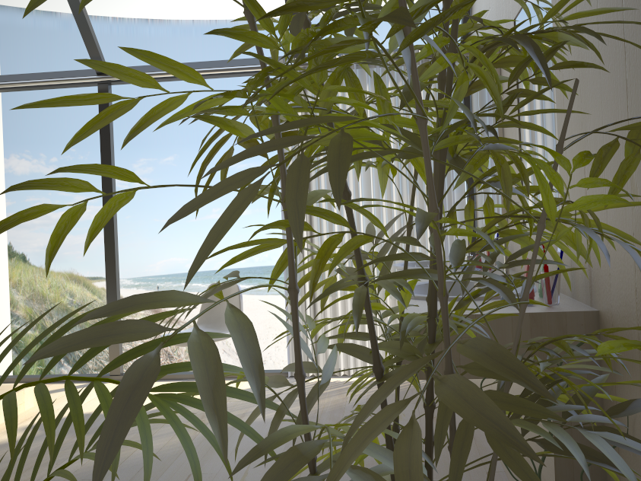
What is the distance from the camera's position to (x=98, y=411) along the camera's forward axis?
86 cm

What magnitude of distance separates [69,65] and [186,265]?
4817 mm

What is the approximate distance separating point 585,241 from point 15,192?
13353 mm

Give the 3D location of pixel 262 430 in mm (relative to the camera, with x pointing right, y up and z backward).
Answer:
(-291, -954, -3434)

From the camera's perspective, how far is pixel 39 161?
44.6 ft

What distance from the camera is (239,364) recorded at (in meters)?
15.0

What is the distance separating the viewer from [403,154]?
0.71 m

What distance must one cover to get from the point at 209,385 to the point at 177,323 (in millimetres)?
14666

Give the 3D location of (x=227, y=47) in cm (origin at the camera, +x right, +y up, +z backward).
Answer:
(-205, 426, -1474)

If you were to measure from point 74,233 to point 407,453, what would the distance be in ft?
47.4

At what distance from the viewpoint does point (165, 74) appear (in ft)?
14.5

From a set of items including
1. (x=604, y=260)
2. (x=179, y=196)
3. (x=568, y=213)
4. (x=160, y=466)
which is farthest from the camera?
(x=179, y=196)

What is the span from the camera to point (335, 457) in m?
0.75

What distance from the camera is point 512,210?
788 millimetres

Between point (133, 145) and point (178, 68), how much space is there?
14.3m

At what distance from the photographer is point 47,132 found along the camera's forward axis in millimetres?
13683

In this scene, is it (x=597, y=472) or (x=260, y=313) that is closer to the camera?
(x=597, y=472)

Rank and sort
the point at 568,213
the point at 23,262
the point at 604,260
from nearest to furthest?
the point at 568,213, the point at 604,260, the point at 23,262

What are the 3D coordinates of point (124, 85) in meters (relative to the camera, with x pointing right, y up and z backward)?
(-4.19, 3.31, -14.32)

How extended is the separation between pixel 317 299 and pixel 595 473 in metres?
1.44

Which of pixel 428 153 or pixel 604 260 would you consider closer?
pixel 428 153

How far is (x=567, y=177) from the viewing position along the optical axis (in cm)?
205

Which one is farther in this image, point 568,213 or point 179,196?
point 179,196
